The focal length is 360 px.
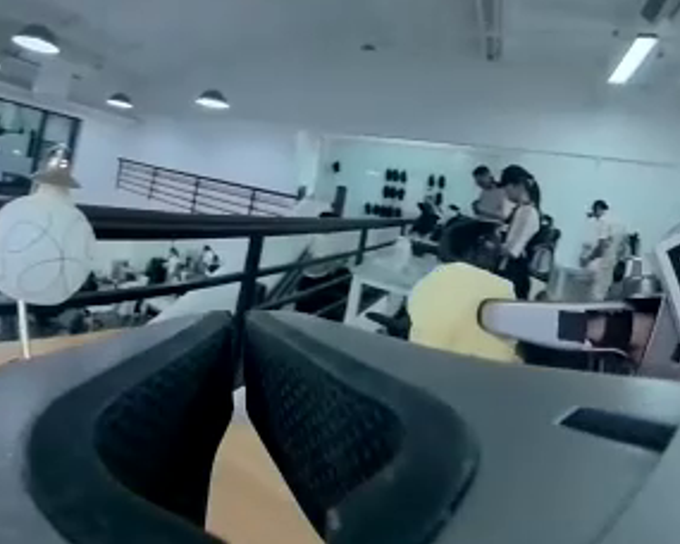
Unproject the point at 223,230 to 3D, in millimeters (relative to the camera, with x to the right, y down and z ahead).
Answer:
(-381, -126, 1164)

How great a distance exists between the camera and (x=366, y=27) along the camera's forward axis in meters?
4.191

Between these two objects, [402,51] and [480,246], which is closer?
[480,246]

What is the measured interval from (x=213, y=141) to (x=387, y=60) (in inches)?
130.39

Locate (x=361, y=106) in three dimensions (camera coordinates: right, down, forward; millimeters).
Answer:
(431, -2495, 5288)

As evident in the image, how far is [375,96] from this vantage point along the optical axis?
17.046 ft

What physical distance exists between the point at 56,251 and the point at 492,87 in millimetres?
5609

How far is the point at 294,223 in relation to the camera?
1647 millimetres

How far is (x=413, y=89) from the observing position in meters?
5.017

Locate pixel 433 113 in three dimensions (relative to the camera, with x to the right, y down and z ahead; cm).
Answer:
(145.2, -219.4, 504.7)

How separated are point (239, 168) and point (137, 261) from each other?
3.976 meters

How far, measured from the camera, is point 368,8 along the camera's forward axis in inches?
144.85

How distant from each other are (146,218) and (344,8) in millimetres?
4233

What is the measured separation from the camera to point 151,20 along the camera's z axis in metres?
3.930

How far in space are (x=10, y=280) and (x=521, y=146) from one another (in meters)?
5.463

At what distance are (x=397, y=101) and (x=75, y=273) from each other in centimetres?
554.9

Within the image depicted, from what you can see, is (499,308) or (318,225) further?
(318,225)

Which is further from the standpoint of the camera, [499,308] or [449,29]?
[449,29]

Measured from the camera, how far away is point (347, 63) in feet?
16.810

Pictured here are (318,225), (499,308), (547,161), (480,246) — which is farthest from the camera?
(547,161)

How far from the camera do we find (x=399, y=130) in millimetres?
5268

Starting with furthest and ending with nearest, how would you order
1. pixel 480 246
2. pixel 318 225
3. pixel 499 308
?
1. pixel 318 225
2. pixel 480 246
3. pixel 499 308

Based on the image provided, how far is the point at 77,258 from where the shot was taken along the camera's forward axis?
0.342 m
